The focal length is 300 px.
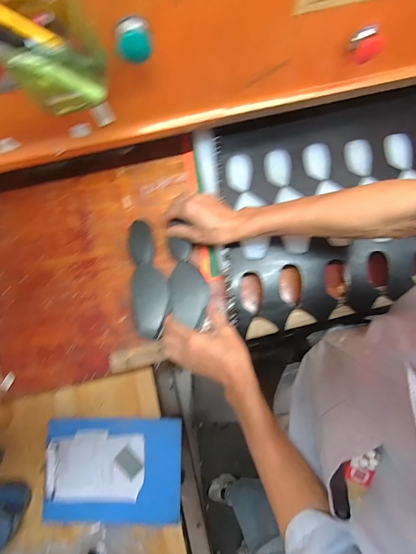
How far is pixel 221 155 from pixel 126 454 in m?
0.703

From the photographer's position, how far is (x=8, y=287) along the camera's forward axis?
57.8 cm

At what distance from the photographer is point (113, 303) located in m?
0.571

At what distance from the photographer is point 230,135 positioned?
57.9 cm

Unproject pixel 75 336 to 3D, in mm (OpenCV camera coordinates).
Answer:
(-244, 110, 553)

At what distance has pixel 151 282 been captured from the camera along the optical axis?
1.754 feet

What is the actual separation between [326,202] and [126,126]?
1.097 ft

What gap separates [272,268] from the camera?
54.0 centimetres

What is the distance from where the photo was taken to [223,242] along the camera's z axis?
49.8 cm

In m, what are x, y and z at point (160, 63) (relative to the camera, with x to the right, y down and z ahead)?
(-0.063, -0.283, 0.397)

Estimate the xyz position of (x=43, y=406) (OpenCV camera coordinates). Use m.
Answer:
(-0.404, 0.318, 0.739)

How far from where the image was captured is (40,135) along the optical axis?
0.474 m

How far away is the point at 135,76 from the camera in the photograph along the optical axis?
411 mm

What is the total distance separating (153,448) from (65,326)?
15.24 inches

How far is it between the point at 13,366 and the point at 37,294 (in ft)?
0.444

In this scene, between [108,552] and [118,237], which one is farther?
[108,552]

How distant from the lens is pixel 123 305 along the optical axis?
570 mm

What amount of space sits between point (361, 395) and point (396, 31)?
51.6cm

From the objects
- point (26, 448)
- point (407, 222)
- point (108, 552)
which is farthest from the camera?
point (26, 448)

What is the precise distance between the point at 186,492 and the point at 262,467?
1002 millimetres

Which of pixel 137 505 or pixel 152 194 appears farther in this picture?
pixel 137 505

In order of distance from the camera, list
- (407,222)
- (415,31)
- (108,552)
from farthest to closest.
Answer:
(108,552) > (415,31) > (407,222)

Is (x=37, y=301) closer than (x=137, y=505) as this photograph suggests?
Yes
